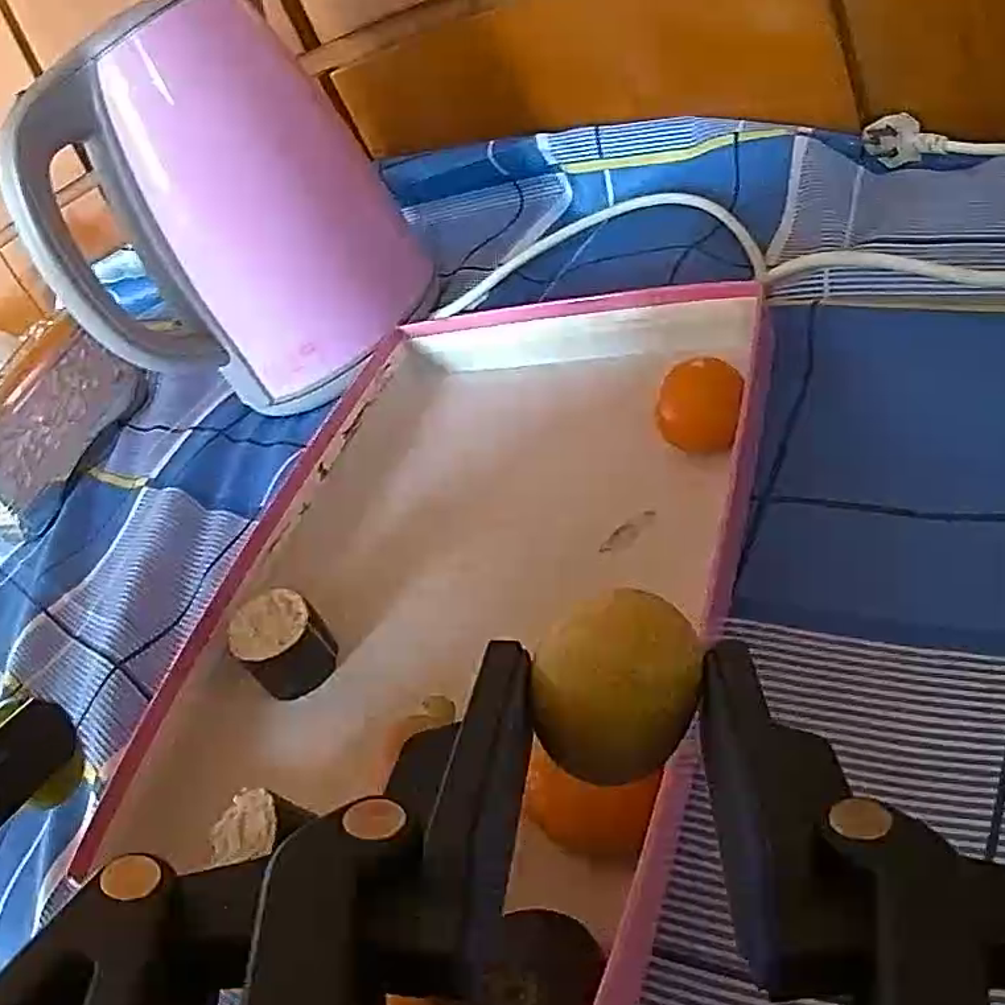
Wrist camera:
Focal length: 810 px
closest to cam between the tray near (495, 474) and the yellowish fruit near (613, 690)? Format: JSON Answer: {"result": "yellowish fruit"}
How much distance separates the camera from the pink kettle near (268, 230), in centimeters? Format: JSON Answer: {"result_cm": 38.3}
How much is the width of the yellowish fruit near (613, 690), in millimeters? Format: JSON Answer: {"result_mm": 24}
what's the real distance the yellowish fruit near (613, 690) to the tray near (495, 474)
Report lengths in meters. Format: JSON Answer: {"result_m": 0.235}
